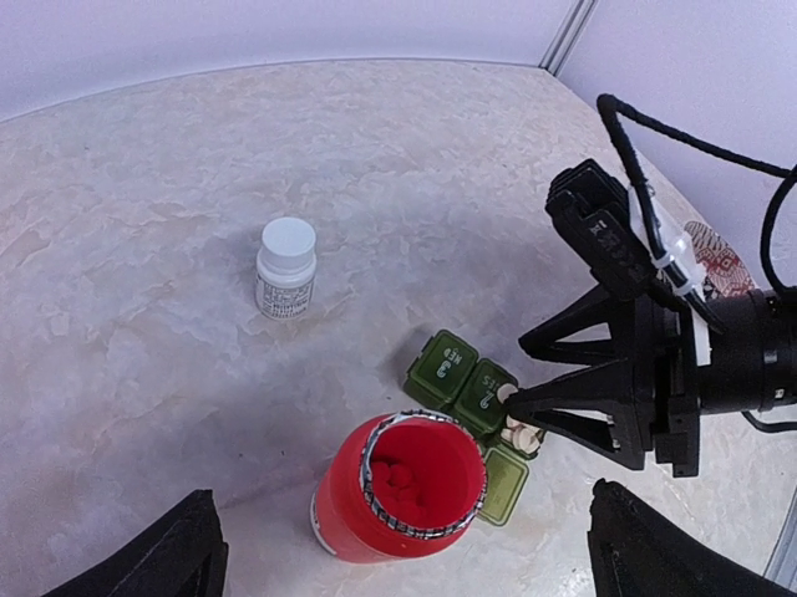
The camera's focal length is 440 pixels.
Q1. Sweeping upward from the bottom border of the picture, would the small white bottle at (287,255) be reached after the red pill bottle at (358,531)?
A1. yes

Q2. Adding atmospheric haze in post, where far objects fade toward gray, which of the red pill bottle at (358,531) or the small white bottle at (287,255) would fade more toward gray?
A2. the small white bottle

